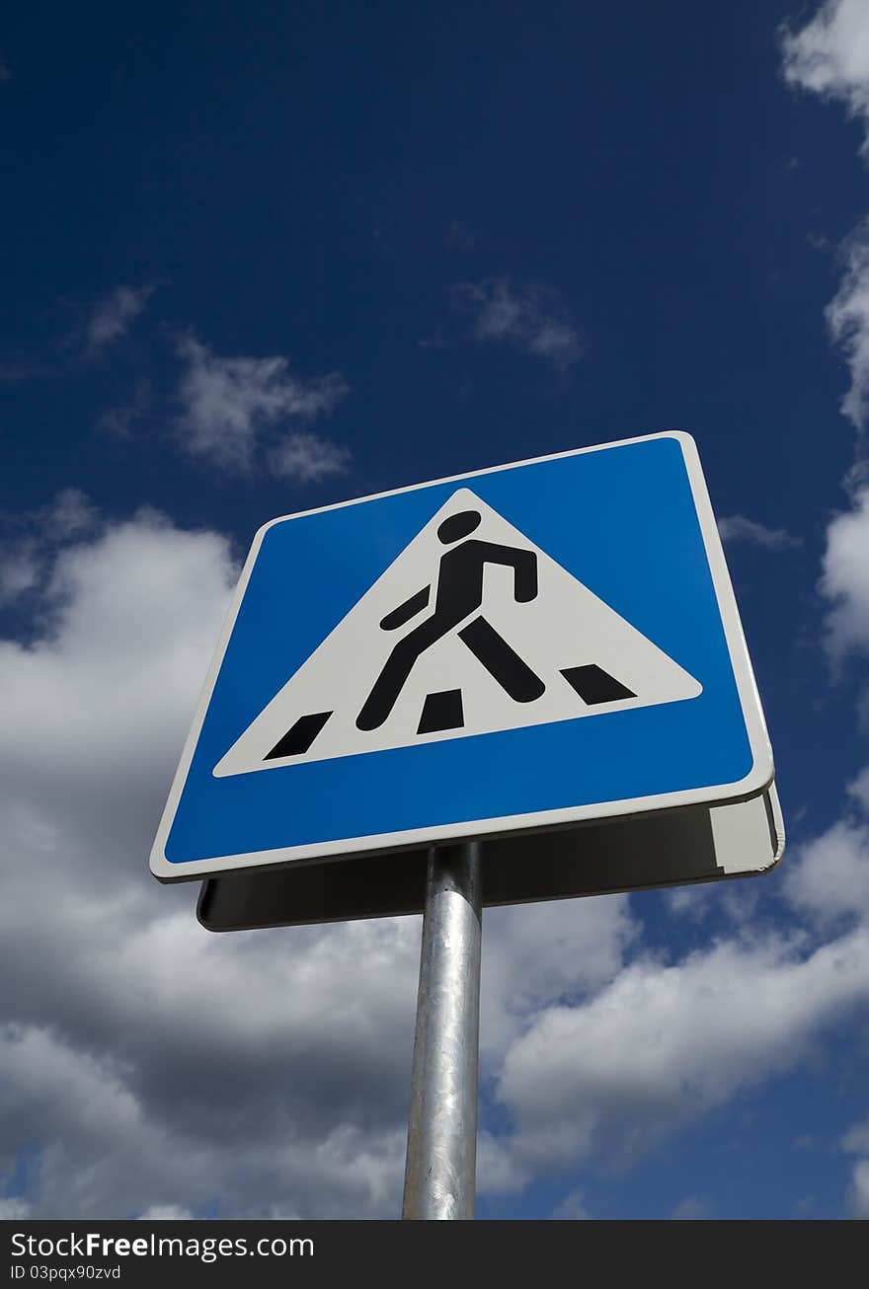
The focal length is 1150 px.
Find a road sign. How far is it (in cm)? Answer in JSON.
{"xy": [471, 669], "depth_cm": 132.7}
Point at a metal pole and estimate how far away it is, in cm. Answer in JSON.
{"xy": [447, 1040], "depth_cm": 105.4}
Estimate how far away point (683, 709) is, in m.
1.230
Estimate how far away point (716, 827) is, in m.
1.281
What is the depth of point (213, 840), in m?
1.319
